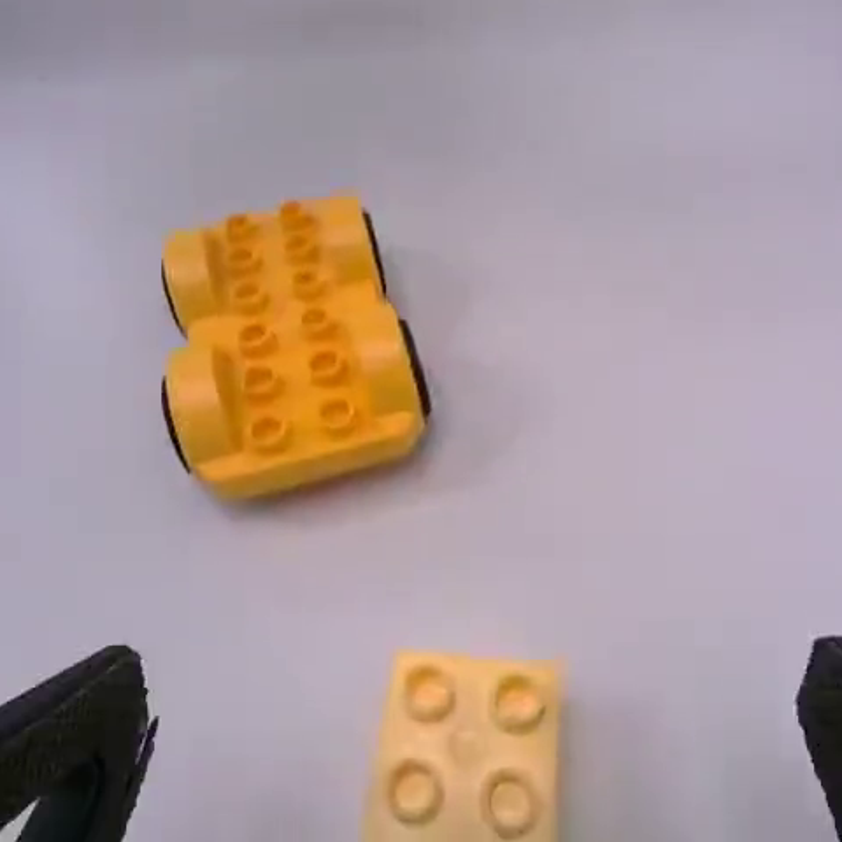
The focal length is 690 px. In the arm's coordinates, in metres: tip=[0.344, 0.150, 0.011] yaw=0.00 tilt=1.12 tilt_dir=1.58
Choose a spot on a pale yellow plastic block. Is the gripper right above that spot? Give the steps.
Pale yellow plastic block: pixel (463, 772)
Spot straight below the gripper: (482, 741)
Gap right in the picture: about -0.003 m
Gap up in the picture: about -0.005 m
Picture right, in the arm's axes = (cos(yaw), sin(yaw)) = (cos(0.00), sin(0.00)) = (1.000, 0.000)
Picture up, in the arm's axes = (-sin(yaw), cos(yaw)) = (0.000, 1.000)
Move = gap right * picture right + gap up * picture up = -0.003 * (1.000, 0.000) + (-0.005) * (0.000, 1.000) = (-0.003, -0.005) m
New position = tip + move = (0.344, 0.150) + (-0.003, -0.005) = (0.341, 0.145) m
Length of the move = sqrt((-0.003)^2 + (-0.005)^2) = 0.006 m
Lined up (within 0.02 m)? 0.006 < 0.02, so yes
